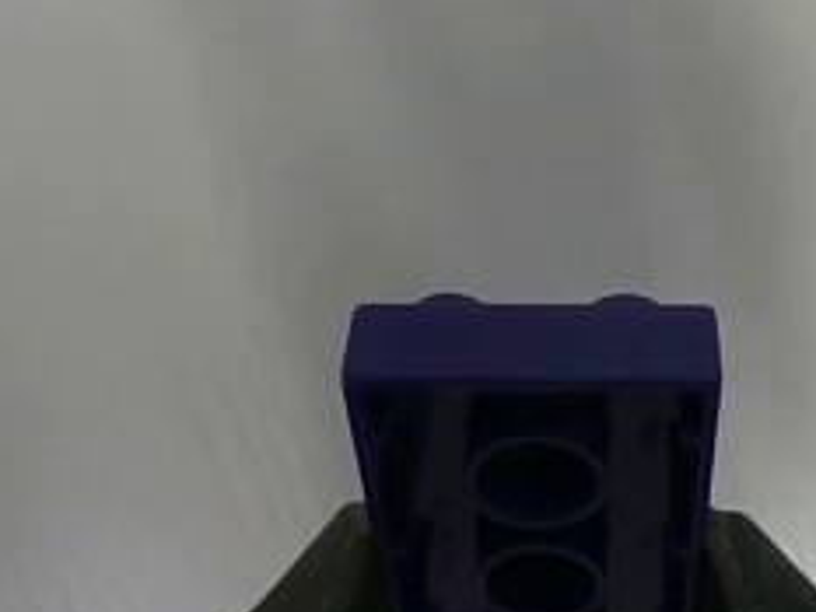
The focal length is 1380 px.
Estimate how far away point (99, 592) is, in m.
0.263
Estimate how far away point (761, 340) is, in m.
0.257
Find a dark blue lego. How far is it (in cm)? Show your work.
Pixel: (534, 445)
Edges: (376, 529), (702, 529)
Apparent size = 702 - 376 = 326 px
Physical size: about 3.0 cm
Distance = focal length * physical size / apparent size = 1380 * 3.0 / 326 = 12.7 cm
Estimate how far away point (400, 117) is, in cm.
25.6
